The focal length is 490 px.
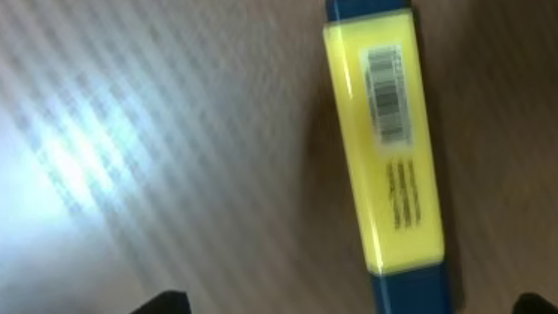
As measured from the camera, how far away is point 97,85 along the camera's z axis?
0.149 m

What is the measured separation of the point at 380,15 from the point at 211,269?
0.096 m

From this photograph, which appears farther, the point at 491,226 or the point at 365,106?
the point at 491,226

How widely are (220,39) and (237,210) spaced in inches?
2.08

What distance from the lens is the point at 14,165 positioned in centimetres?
15.5

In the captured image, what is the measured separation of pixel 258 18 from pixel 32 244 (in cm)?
9.9

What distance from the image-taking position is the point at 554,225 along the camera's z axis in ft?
0.516

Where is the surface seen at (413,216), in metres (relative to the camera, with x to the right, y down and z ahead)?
(0.040, 0.017, 0.140)

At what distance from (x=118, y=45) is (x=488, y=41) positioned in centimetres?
11.0

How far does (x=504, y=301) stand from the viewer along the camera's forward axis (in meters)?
0.164

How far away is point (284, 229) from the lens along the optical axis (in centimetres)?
15.9

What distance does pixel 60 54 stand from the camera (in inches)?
5.81

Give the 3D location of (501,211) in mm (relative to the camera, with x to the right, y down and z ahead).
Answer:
(75, 19, 156)

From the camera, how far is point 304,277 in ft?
0.534

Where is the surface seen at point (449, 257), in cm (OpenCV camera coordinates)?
(5.8, 3.5, 16.0)

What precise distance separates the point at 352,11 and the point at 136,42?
0.063m

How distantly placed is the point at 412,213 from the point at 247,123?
0.056m

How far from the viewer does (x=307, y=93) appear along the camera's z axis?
0.148 metres

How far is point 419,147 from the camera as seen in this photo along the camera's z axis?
5.32 inches

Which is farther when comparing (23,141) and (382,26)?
(23,141)

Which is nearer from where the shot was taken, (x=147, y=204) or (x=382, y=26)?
(x=382, y=26)
